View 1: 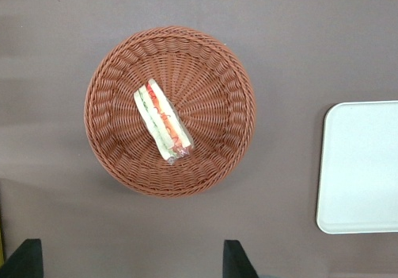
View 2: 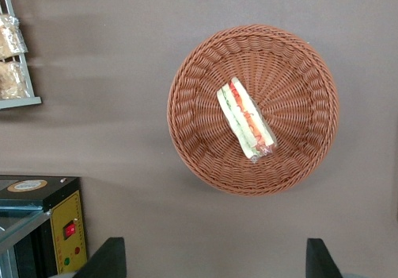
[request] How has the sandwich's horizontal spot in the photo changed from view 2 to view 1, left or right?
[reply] left
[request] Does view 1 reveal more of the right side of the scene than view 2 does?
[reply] yes
